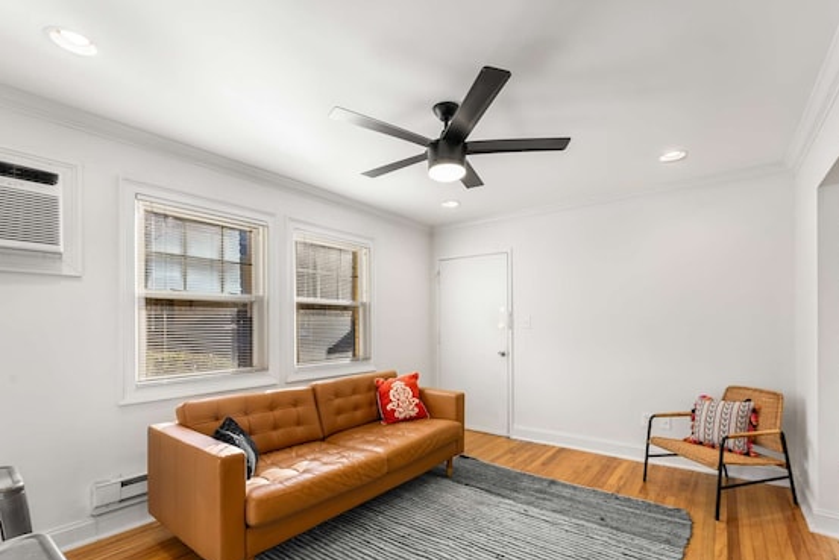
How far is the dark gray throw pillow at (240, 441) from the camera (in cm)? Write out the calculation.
Edge pixels: (219, 423), (257, 469)
Physical size ≈ 34.5 cm
Size in the image = √((257 - 219)² + (469 - 423)²) = 60 px
Focal length ≈ 410 px
Depth = focal length · physical size / size in the image = 410 · 34.5 / 60 = 235.8 cm
